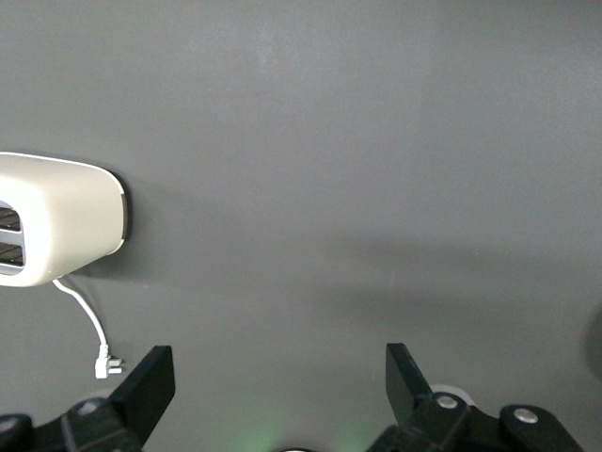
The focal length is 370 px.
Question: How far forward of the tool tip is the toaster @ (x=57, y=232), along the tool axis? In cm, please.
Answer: 24.5 cm.

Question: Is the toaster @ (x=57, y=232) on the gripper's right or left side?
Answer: Left.

